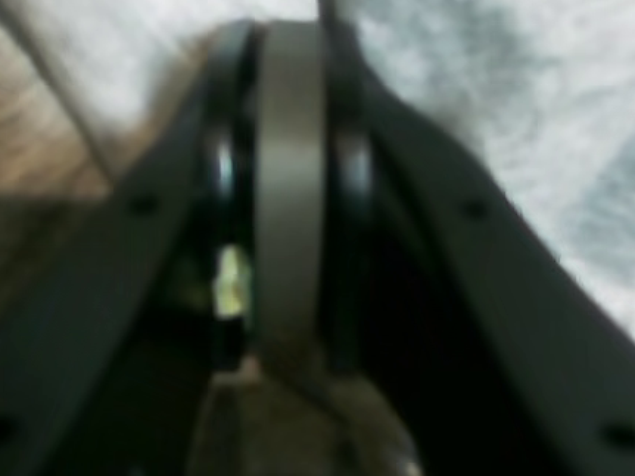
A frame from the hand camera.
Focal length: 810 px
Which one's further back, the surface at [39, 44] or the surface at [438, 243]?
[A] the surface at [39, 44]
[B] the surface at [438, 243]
[A] the surface at [39, 44]

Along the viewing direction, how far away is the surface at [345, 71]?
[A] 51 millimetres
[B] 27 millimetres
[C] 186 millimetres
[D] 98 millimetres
[D] 98 millimetres

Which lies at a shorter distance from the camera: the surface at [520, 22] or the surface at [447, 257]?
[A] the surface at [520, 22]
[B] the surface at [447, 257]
[B] the surface at [447, 257]

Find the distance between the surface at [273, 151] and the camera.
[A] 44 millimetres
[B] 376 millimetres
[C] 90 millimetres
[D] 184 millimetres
[C] 90 millimetres

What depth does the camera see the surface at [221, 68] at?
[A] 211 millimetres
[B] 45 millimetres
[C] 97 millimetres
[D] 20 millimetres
[C] 97 millimetres

